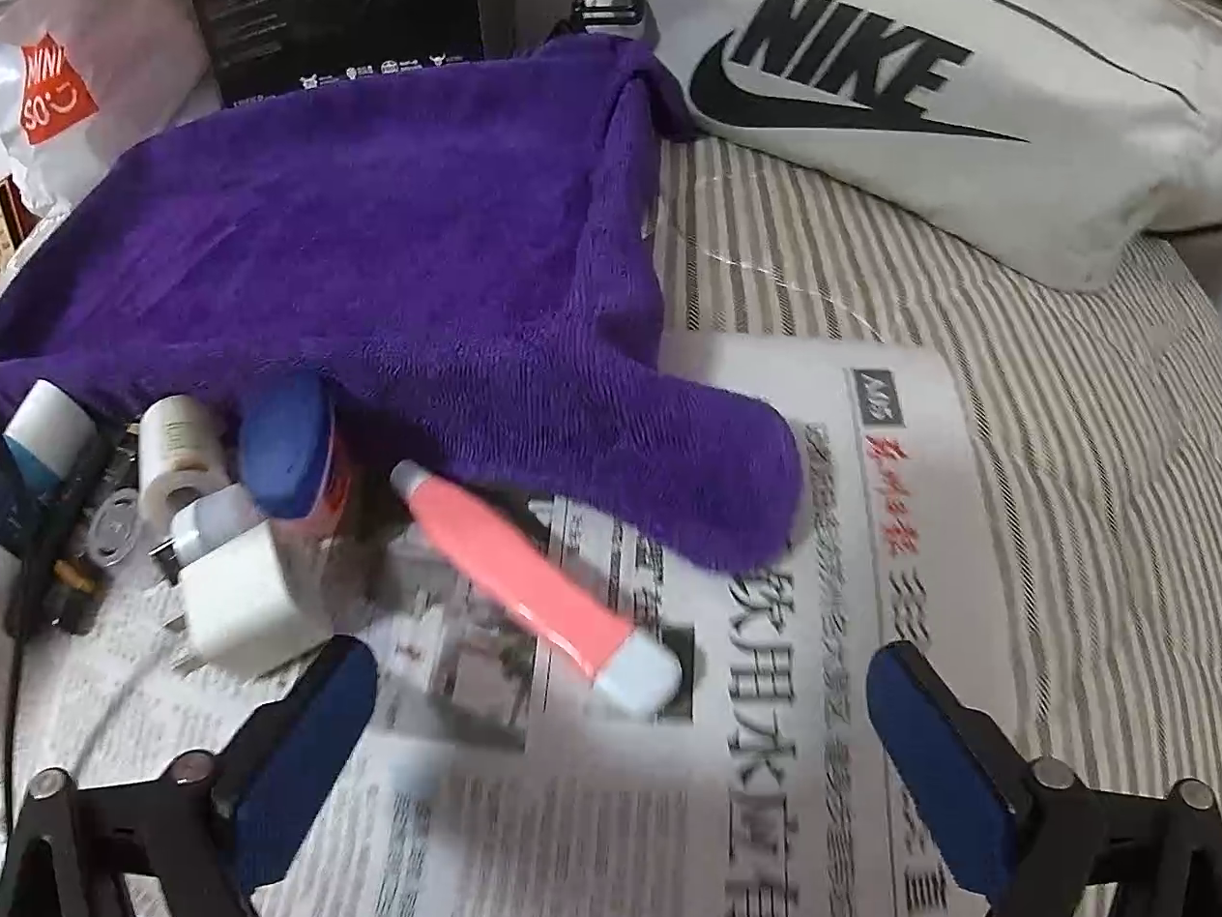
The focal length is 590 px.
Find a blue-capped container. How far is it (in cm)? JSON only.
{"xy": [287, 460], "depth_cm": 12.1}
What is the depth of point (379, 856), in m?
0.102
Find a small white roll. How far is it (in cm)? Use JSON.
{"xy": [176, 460], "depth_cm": 12.7}
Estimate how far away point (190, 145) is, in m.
0.252
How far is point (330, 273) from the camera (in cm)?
19.9
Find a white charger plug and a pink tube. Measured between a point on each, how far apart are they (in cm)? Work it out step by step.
White charger plug: pixel (244, 591), depth ≈ 11.2 cm
Pink tube: pixel (529, 581), depth ≈ 12.8 cm
Offset across the image ≈ 6.4 cm
Depth offset = 12.8 - 11.2 = 1.6 cm
Straight-line distance = sqrt(offset across the image^2 + depth offset^2) = sqrt(6.4^2 + 1.6^2) = 6.6 cm
